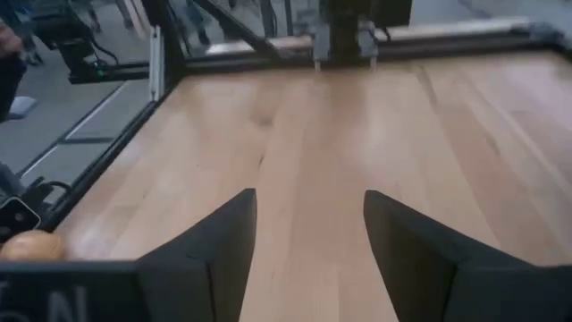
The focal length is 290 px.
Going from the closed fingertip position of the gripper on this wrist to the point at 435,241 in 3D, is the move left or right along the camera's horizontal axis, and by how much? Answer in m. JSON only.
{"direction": "right", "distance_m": 0.025}

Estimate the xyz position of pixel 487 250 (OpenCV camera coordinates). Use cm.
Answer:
(4.5, 2.0, 6.3)

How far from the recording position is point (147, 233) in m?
0.32

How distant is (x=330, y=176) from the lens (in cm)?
35.1

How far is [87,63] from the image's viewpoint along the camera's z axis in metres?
0.69

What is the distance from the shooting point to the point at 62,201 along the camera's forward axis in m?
0.37

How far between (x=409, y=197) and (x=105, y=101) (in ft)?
11.29

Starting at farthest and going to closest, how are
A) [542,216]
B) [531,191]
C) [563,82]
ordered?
1. [563,82]
2. [531,191]
3. [542,216]

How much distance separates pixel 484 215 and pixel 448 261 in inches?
10.73

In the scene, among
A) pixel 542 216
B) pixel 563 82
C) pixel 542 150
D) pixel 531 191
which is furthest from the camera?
pixel 563 82

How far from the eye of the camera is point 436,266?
67 mm

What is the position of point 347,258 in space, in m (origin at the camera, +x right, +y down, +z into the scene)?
(0.057, 0.091, 0.266)

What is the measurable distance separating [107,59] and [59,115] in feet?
9.17

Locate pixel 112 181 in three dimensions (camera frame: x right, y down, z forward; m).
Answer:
(-0.240, 0.029, 0.400)

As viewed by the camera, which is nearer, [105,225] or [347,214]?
[347,214]

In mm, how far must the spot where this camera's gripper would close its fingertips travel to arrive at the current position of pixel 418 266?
43

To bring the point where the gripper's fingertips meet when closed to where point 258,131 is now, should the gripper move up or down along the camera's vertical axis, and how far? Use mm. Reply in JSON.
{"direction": "up", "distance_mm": 62}

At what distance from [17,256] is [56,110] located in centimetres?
345.1

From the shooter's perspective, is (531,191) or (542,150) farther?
(542,150)

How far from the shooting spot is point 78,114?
9.257ft

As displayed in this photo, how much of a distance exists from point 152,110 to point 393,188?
459mm

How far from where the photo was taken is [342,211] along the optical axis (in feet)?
1.01

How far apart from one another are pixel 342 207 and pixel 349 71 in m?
0.35

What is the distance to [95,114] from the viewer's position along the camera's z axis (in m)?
2.80

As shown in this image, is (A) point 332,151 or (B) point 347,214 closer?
(B) point 347,214

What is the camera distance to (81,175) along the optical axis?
1.360ft

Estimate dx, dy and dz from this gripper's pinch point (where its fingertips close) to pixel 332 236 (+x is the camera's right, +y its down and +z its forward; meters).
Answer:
(0.037, 0.057, 0.177)
